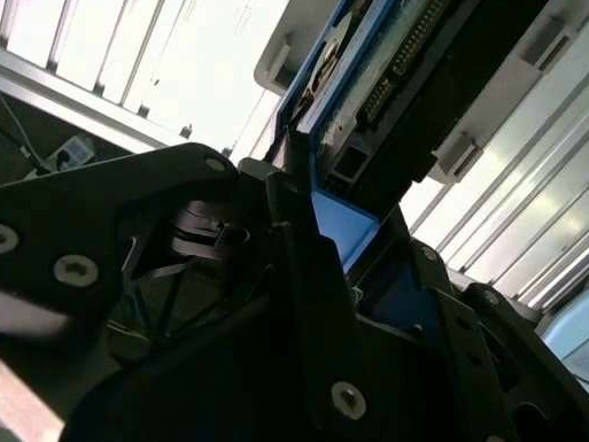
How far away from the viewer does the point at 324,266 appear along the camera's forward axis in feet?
0.290

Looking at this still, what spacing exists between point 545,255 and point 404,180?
43.2 centimetres

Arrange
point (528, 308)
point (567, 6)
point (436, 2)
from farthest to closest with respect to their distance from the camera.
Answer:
point (528, 308), point (567, 6), point (436, 2)

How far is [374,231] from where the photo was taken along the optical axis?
0.124m

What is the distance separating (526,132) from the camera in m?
0.405

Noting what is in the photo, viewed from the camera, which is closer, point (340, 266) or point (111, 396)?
point (111, 396)

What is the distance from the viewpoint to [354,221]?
4.81 inches

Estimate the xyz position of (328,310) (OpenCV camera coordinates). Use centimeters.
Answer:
(0.6, 1.5, 7.8)

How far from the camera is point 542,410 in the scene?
0.093 m

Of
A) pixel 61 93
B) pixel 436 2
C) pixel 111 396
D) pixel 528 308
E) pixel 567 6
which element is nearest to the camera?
pixel 111 396

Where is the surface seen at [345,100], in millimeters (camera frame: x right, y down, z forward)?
(16, -37, 139)

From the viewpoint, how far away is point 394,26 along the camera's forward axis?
12.3 centimetres

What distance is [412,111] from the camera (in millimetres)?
112

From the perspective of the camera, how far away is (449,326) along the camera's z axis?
92mm

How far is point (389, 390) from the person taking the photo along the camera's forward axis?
78mm

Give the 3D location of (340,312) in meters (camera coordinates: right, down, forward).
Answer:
(0.008, 0.016, 0.079)

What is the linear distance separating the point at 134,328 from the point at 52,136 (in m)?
0.667

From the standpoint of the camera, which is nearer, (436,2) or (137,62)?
(436,2)

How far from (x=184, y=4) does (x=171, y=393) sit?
354mm

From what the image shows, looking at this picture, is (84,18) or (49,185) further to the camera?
(84,18)

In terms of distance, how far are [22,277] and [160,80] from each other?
35.4 centimetres

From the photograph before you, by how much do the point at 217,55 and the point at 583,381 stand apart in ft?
1.784

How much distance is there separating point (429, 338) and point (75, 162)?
4.598 feet
